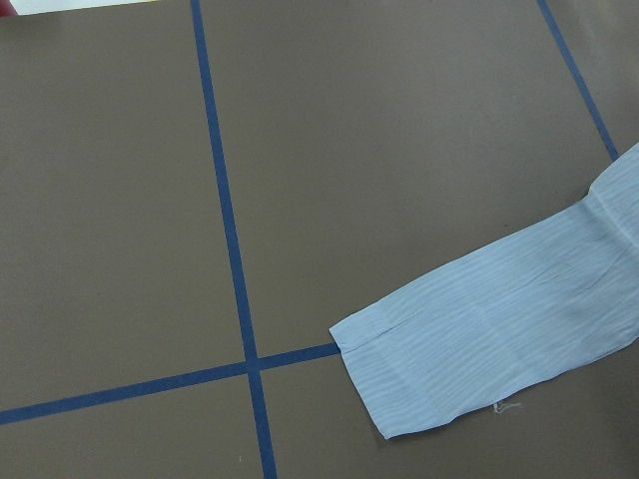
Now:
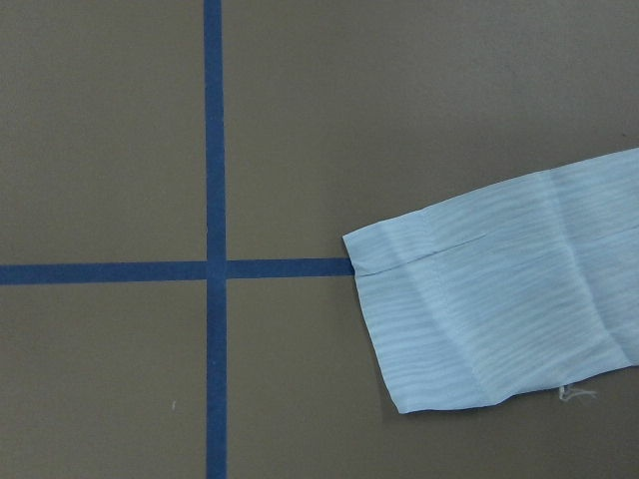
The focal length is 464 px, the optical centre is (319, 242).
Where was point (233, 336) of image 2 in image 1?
[269, 407]
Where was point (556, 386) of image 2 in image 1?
[490, 404]
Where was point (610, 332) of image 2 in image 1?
[521, 360]
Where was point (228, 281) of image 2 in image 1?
[261, 372]
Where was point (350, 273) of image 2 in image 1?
[338, 352]
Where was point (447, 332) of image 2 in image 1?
[408, 380]
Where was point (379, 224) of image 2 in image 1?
[351, 316]
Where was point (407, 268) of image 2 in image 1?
[374, 342]
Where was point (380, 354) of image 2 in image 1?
[367, 403]
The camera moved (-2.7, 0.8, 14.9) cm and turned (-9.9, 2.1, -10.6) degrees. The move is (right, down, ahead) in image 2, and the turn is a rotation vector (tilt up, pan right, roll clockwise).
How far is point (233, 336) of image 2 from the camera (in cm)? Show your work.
In image 1: (269, 407)
Lens distortion: small
Without the rotation = (269, 407) rotated by (9.9, -2.1, 10.6) degrees = (233, 309)
Shift in y = 309 - 336 = -27 px
Pixels from centre = 309 - 242 = 67 px
Depth = (focal length * move down - pixels from centre * move ahead) / shift = (464 * 0.8 - 67 * 14.9) / (-27) = (371.2 - 998.3) / (-27) = -627.1 / (-27) = 23.2 cm
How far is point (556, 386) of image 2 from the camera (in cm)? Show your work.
In image 1: (490, 404)
Lens distortion: small
Without the rotation = (490, 404) rotated by (9.9, -2.1, 10.6) degrees = (440, 342)
Shift in x = 440 - 556 = -116 px
Pixels from centre = 440 - 319 = 121 px
Depth = (focal length * move right - pixels from centre * move ahead) / shift = (464 * (-2.7) - 121 * 14.9) / (-116) = (-1252.8 - 1802.9) / (-116) = -3055.7 / (-116) = 26.3 cm
